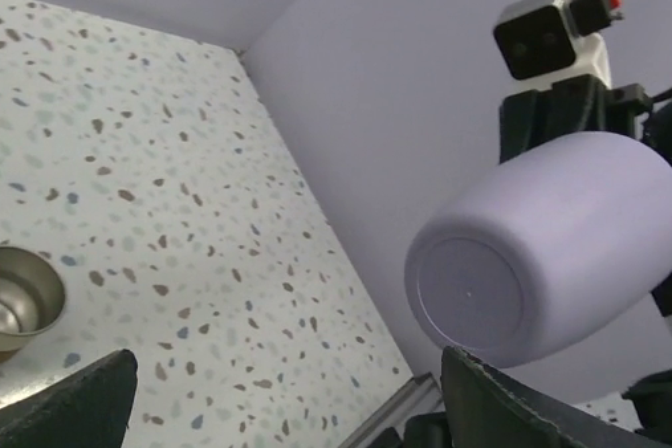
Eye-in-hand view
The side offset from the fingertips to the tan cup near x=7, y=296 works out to 26 cm left.
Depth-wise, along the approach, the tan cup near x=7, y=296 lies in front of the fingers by 20 cm.
